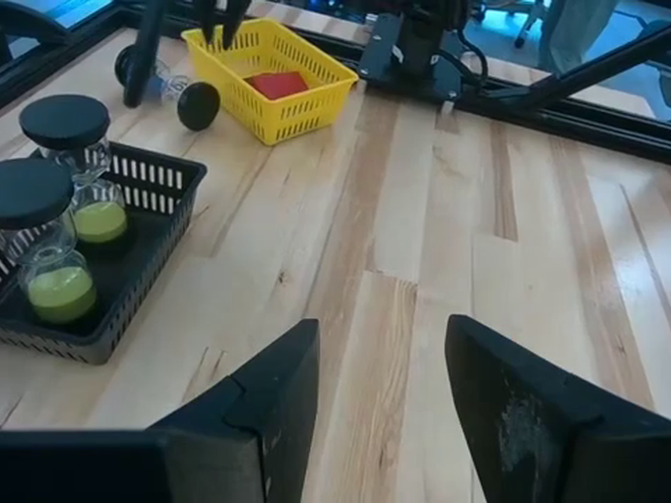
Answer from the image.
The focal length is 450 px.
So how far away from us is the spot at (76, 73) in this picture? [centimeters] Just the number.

48

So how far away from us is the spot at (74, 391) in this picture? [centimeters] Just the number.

26

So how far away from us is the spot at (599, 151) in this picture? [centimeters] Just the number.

54

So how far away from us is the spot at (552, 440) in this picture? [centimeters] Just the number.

6

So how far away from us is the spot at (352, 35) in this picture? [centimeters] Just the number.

65

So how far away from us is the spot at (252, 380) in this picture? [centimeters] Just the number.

7

